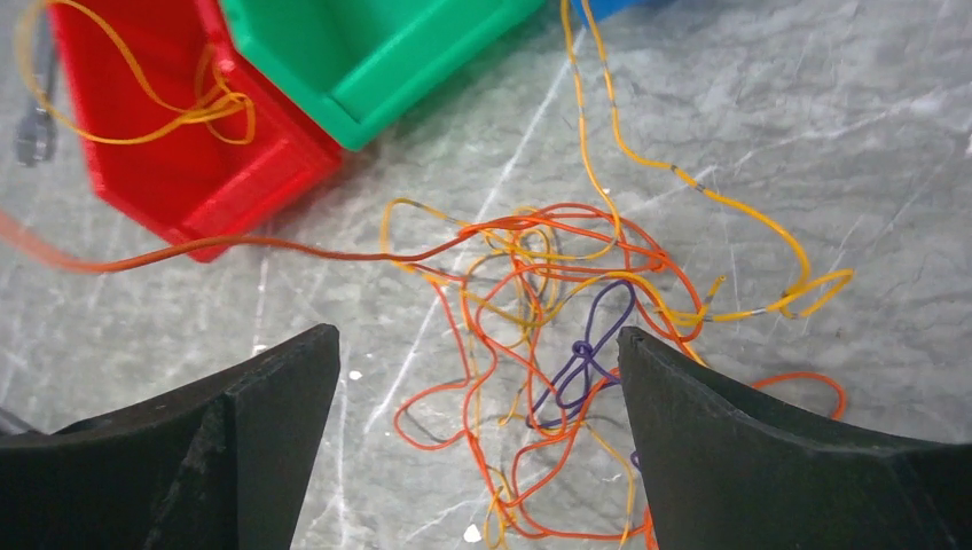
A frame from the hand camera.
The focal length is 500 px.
### What's the spacing between the jaw tips and the green bin at pixel (322, 50)?
7.7 inches

### How far ahead along the tool axis is the red bin at pixel (159, 183) from the TCP?
5.7 inches

### Where is the red bin at pixel (159, 183) left-right relative to the gripper fingers, and how far?
Left: 7.6 inches

